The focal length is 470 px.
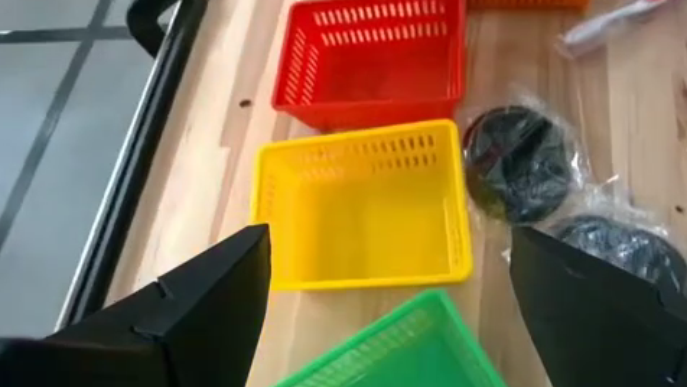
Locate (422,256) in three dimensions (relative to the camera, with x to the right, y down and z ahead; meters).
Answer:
(0.059, 0.047, 0.351)

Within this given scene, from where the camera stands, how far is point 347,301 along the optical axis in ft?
1.173

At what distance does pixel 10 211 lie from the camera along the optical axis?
167.5 cm

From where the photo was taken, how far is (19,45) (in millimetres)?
2056

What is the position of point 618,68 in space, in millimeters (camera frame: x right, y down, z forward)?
(220, -100, 364)

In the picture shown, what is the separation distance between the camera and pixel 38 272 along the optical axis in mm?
1534

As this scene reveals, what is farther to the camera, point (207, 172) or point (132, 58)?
point (132, 58)

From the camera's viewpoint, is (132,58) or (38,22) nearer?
(132,58)

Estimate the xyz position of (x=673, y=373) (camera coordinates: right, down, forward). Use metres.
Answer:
(0.043, 0.023, 0.061)

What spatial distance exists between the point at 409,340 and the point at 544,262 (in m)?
0.250

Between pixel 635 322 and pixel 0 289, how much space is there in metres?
1.913

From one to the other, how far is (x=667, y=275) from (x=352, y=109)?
240 millimetres

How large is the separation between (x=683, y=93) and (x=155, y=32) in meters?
0.516

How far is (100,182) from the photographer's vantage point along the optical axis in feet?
5.233

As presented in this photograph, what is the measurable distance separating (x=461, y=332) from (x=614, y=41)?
27.6cm

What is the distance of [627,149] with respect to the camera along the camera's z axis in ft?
1.115

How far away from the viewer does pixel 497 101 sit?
1.258 ft

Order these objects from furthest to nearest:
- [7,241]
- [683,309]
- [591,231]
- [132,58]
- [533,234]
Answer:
[132,58], [7,241], [591,231], [533,234], [683,309]

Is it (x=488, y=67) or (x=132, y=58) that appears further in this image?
(x=132, y=58)

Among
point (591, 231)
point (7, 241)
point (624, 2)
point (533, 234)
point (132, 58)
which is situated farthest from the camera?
point (132, 58)

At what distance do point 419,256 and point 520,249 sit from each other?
254 mm

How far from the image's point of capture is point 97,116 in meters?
1.728

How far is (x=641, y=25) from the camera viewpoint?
0.372 m
